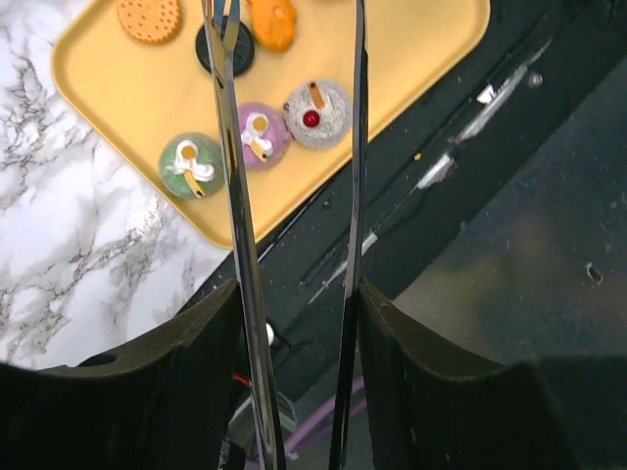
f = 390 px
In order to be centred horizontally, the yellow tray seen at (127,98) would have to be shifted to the right.
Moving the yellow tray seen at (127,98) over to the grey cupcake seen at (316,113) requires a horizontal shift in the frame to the right.
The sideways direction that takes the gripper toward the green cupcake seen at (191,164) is left.
